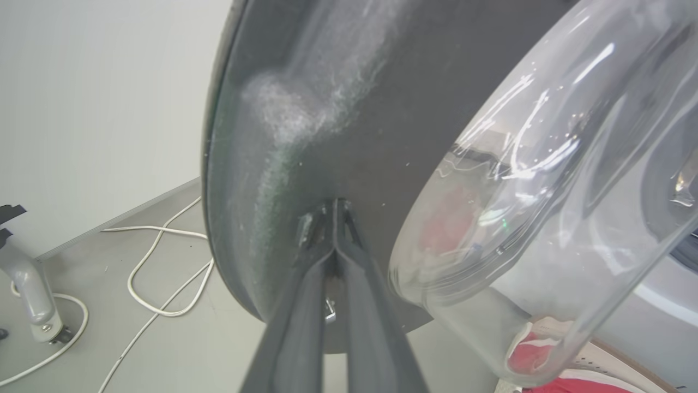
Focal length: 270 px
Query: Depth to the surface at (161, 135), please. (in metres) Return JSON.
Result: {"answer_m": 0.740}
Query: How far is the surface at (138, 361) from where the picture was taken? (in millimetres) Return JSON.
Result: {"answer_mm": 524}
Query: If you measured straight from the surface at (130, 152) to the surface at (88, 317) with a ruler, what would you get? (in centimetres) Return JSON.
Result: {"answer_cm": 41.9}
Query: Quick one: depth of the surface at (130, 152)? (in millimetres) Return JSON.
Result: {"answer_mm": 708}
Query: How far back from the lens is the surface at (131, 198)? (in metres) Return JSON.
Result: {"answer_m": 0.765}
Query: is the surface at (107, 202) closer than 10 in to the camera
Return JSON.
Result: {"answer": false}
